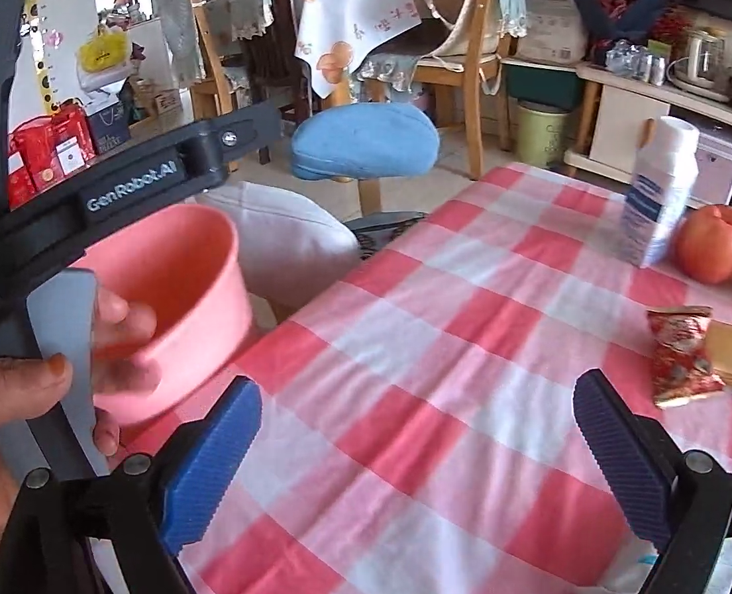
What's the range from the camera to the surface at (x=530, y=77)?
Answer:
1246 millimetres
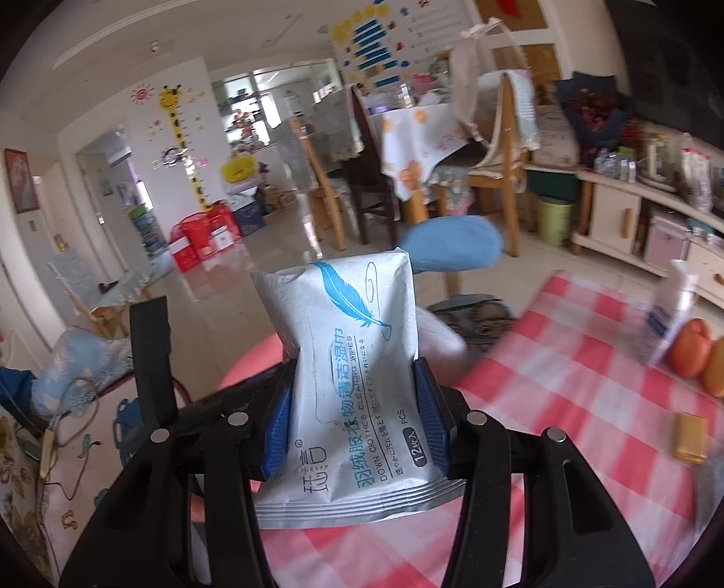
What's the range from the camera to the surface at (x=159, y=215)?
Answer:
2347 millimetres
